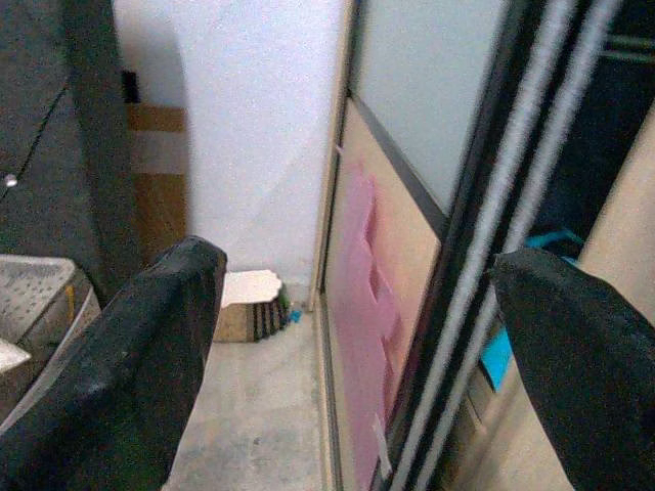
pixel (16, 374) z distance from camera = 577 mm
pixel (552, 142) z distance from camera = 283 mm
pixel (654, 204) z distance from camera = 333 mm
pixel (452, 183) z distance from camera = 365 mm
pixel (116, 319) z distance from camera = 64 mm
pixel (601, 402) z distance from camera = 65 mm
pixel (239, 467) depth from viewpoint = 871 mm
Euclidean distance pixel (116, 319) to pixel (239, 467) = 946 mm
